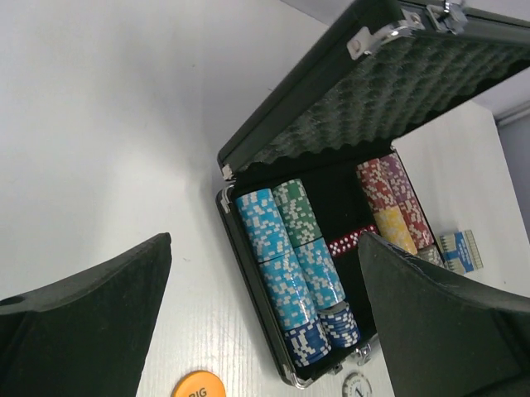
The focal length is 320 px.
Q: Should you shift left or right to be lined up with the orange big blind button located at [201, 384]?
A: In the photo, the orange big blind button located at [201, 384] is found to the left of the gripper.
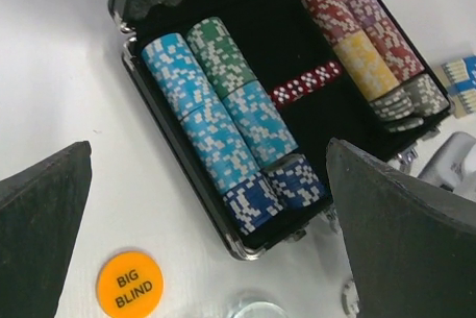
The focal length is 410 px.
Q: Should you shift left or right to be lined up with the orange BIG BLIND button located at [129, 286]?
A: In the photo, the orange BIG BLIND button located at [129, 286] is found to the left of the gripper.
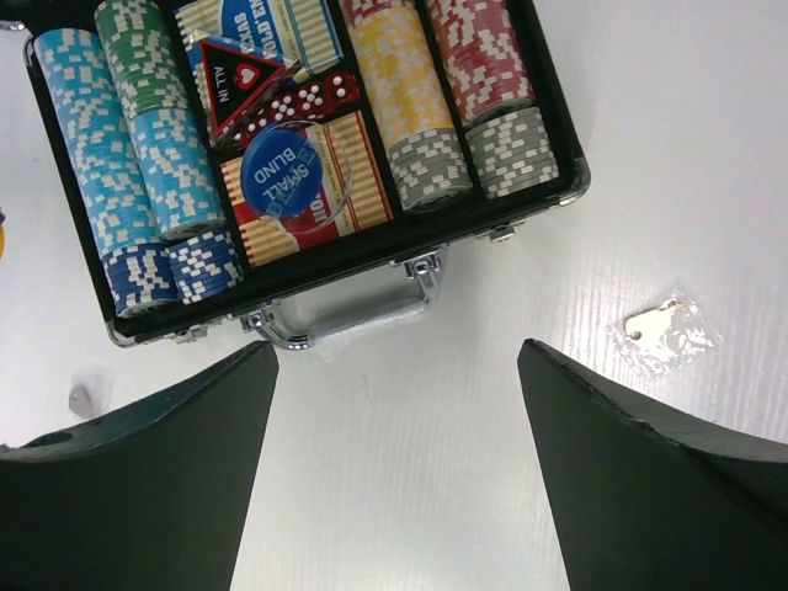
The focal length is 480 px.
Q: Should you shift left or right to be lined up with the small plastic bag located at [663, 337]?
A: In the photo, the small plastic bag located at [663, 337] is found to the right of the gripper.
